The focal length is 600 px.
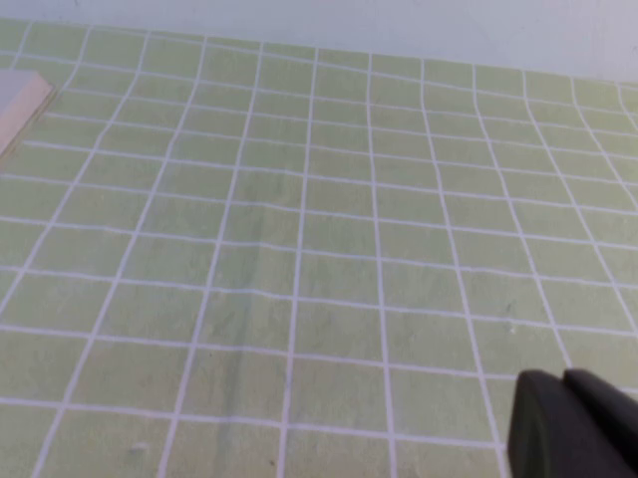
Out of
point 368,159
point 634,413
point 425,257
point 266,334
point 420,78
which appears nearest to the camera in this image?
point 634,413

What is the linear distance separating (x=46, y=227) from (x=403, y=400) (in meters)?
0.215

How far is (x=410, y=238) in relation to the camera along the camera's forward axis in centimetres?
36.9

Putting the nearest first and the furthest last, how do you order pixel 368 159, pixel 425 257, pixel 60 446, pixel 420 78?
1. pixel 60 446
2. pixel 425 257
3. pixel 368 159
4. pixel 420 78

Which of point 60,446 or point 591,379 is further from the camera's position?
point 60,446

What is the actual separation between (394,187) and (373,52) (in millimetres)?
188

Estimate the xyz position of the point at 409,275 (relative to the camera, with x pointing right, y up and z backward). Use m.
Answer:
(0.052, -0.013, -0.344)

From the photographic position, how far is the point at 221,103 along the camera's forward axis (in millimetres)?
463

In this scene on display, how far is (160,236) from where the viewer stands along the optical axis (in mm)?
343

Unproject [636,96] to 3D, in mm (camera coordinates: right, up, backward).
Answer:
(294, 144, -563)

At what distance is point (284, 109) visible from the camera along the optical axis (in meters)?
0.469

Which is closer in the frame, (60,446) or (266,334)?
(60,446)

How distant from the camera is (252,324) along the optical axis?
11.88 inches

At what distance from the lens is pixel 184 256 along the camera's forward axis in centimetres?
33.3

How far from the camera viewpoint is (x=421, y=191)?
0.409 metres

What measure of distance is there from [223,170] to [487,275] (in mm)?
180

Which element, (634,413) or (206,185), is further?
(206,185)

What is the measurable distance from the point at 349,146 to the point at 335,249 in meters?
0.116

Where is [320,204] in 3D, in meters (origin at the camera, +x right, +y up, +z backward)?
(0.002, 0.030, -0.384)

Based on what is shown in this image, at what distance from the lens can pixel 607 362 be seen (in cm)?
31.2

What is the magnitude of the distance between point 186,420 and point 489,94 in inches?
15.60

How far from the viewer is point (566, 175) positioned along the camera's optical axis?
446 millimetres

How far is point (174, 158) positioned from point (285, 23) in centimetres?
19.3
